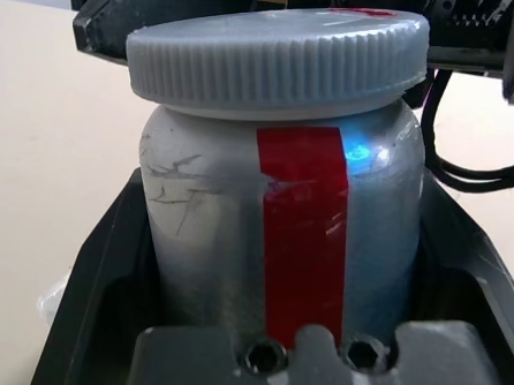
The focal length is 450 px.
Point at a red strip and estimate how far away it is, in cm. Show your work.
Pixel: (303, 159)
Opposite edges: (264, 238), (345, 235)
Span in the image = √((345 − 264)² + (238 − 235)²) = 81 px
Real span ≈ 1.3 cm
Depth = focal length × real span / span in the image = 450 × 1.3 / 81 = 7.2 cm
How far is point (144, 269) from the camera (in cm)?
8.2
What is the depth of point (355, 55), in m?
0.068
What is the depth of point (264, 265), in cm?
7.3
